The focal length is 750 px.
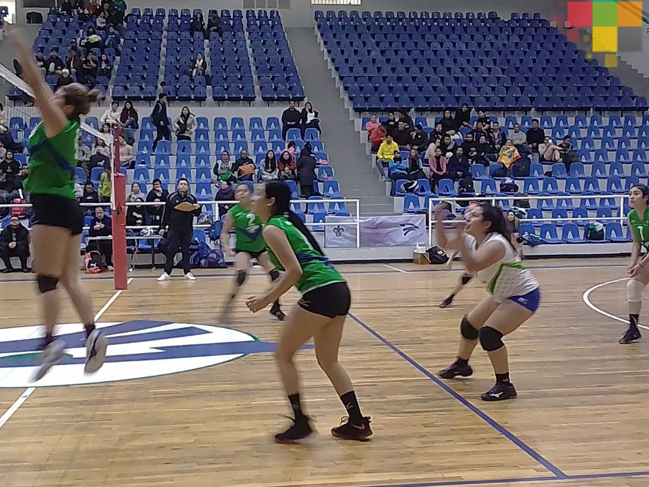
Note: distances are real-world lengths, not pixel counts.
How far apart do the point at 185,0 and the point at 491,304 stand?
76.2 feet

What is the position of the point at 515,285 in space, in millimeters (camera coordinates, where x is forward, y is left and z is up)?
(5618, -1435, -313)

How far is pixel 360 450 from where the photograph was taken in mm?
4495

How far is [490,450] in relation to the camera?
4483 millimetres

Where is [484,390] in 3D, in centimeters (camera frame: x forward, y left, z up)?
(590, -126, -116)

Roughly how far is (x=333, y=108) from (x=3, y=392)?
1680 cm

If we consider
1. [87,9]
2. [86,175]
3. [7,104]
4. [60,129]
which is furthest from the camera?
[87,9]

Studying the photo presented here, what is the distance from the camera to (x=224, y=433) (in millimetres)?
4847

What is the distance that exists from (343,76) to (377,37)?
3.05 meters

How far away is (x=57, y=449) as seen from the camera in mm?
4533

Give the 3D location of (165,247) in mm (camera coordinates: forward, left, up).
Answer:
(13507, 2880, -64)

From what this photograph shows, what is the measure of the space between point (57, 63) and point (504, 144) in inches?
464

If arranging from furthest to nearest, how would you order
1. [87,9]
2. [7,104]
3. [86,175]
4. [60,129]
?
[87,9], [7,104], [86,175], [60,129]

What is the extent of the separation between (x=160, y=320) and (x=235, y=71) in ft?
44.7

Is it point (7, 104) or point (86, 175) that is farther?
point (7, 104)

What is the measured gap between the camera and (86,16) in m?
23.5

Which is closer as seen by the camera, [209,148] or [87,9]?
[209,148]

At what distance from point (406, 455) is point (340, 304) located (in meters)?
0.96

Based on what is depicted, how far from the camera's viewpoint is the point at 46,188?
14.3 ft

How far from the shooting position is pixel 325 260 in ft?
15.1

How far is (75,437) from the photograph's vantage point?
4744mm

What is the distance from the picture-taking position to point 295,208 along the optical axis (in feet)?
53.2

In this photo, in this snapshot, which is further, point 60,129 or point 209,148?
point 209,148
